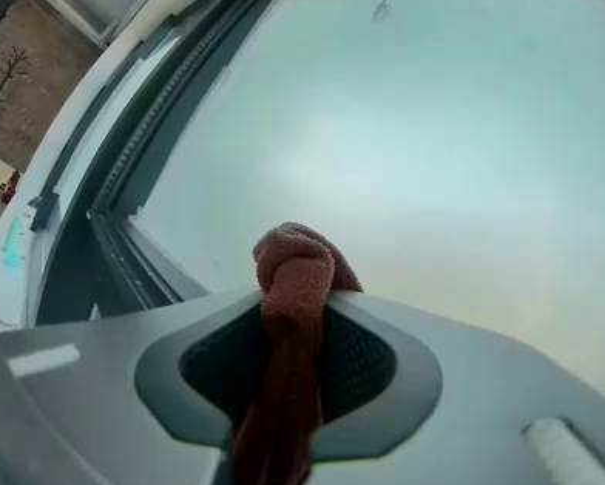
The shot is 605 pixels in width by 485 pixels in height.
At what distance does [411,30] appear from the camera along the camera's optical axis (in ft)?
0.709

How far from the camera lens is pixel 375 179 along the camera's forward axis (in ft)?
0.669

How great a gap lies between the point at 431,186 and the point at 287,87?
260mm

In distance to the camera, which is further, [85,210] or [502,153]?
[85,210]

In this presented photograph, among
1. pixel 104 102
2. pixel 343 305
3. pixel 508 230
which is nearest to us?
pixel 343 305

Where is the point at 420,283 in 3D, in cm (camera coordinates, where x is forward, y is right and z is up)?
(17.0, 8.8, -3.4)

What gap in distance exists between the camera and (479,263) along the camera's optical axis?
153 mm

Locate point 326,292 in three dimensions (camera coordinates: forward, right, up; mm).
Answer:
(95, 9, -20)

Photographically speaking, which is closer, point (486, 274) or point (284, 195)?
point (486, 274)

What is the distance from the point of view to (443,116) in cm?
18.2

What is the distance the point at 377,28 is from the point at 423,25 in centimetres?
7.2

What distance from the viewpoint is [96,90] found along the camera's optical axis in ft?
5.444

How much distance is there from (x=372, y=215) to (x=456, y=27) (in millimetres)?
280

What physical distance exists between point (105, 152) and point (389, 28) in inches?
21.61

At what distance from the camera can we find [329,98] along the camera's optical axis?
0.832 feet

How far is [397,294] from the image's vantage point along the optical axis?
0.177 m

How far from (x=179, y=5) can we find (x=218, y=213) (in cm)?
225.5

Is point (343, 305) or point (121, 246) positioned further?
point (121, 246)

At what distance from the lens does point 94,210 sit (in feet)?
1.136

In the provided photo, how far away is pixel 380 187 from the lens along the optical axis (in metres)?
0.200

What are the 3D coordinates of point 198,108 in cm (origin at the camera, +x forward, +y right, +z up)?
(41.3, -22.6, 27.4)

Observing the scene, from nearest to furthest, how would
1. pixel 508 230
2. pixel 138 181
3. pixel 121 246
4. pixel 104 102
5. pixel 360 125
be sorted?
pixel 508 230
pixel 360 125
pixel 121 246
pixel 138 181
pixel 104 102
